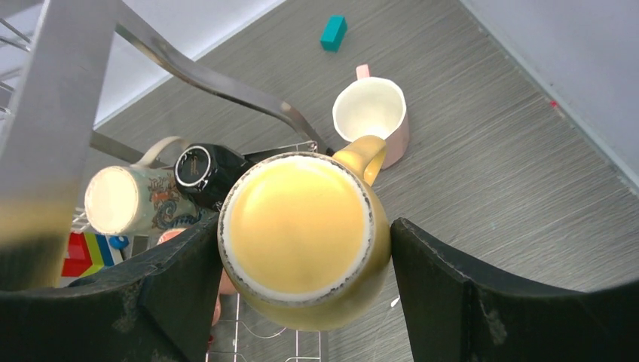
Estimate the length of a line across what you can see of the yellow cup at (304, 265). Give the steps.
Physical span ≈ 6.6 cm
Edge pixels: (299, 152), (308, 329)
Apparent span = sqrt((308 - 299)^2 + (329 - 152)^2) = 177 px
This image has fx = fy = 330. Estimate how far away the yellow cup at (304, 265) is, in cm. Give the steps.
Depth = focal length * physical span / apparent span = 330 * 6.6 / 177 = 12.3 cm
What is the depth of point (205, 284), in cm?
11.7
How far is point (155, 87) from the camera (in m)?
0.660
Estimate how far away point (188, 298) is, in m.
0.102
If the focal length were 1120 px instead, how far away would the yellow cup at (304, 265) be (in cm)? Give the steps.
Depth = focal length * physical span / apparent span = 1120 * 6.6 / 177 = 41.8 cm
